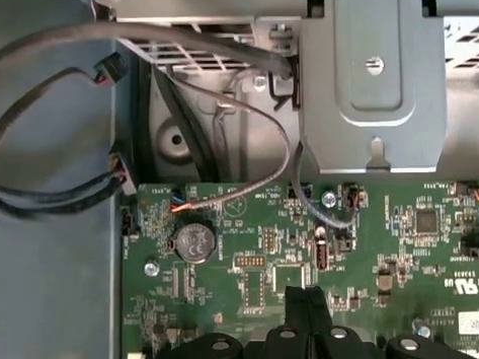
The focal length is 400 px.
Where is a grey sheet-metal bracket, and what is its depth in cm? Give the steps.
Pixel: (374, 112)
Endpoints: (301, 51), (442, 49)
Span in pixels = sqrt((442 - 301)^2 + (51 - 49)^2) = 141 px
Actual span ≈ 4.8 cm
Depth = focal length * actual span / span in pixels = 400 * 4.8 / 141 = 13.6 cm
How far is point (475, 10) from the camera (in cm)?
13.7
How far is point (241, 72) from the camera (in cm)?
21.8
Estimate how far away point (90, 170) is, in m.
0.181
